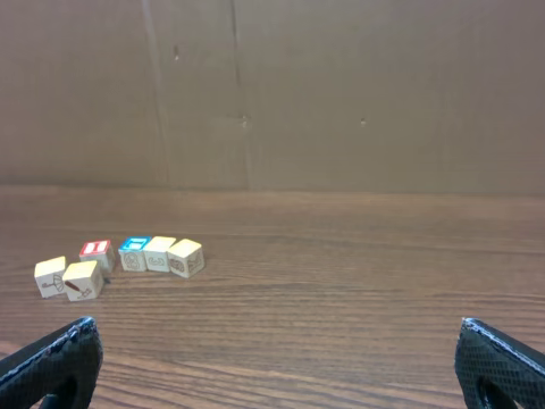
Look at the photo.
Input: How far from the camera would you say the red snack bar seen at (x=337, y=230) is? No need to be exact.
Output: I don't see a red snack bar.
